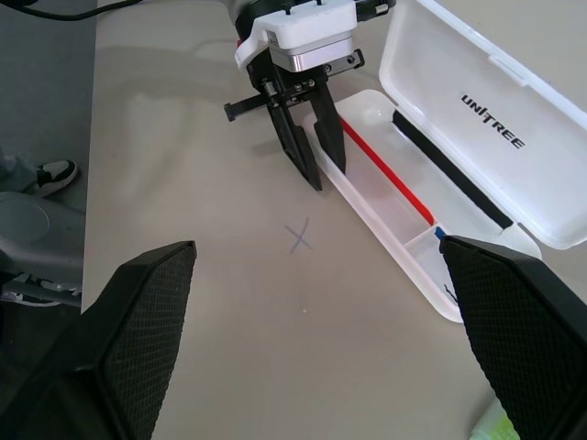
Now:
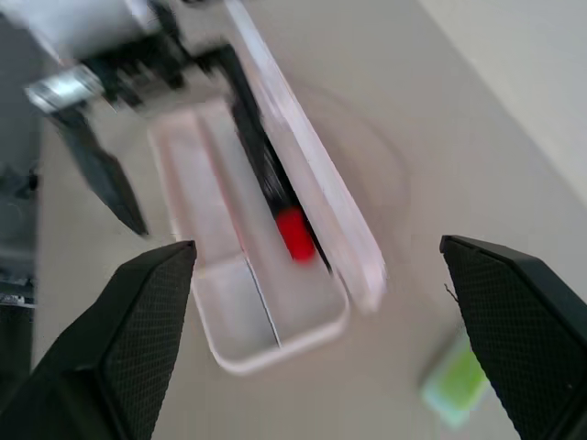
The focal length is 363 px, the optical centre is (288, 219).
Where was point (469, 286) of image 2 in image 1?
on the gripper
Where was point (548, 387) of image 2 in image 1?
on the gripper
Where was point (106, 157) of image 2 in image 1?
moved
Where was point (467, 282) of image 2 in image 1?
on the gripper
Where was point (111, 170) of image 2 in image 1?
moved
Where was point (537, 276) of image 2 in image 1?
on the gripper
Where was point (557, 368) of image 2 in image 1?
on the gripper
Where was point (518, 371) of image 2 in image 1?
on the gripper
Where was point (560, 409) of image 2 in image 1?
on the gripper
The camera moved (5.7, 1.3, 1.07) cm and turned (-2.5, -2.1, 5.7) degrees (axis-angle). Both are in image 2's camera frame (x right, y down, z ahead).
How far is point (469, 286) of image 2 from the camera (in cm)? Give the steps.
Match in image 1: it moves with the camera, so can't triangulate
Depth ~ 8.8 cm
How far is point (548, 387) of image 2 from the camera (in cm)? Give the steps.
Match in image 1: it moves with the camera, so can't triangulate
Depth ~ 6.2 cm
